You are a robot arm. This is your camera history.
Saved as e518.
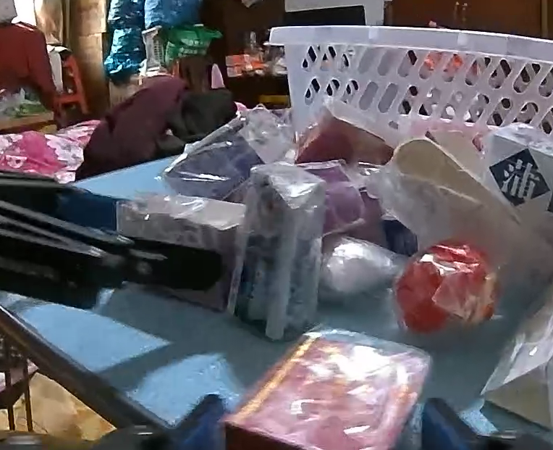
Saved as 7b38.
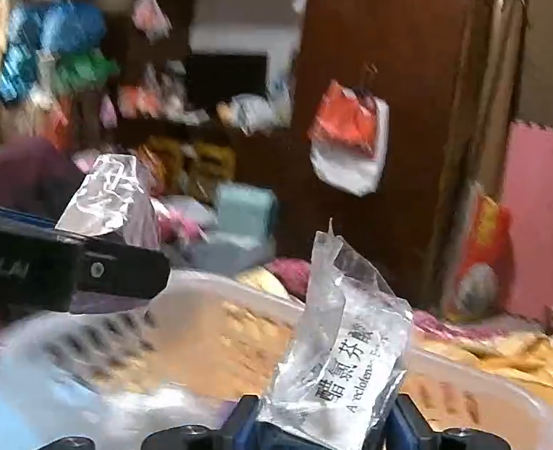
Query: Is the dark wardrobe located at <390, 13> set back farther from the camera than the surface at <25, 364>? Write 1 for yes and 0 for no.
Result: 1
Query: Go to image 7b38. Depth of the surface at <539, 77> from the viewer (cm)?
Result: 244 centimeters
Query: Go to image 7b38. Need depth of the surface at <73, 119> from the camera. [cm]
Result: 298 centimeters
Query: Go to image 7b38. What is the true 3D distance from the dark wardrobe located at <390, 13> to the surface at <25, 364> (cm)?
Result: 235 centimeters
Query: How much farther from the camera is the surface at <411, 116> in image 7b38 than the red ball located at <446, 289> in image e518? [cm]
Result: 213 centimeters
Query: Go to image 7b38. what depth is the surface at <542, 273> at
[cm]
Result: 247 centimeters
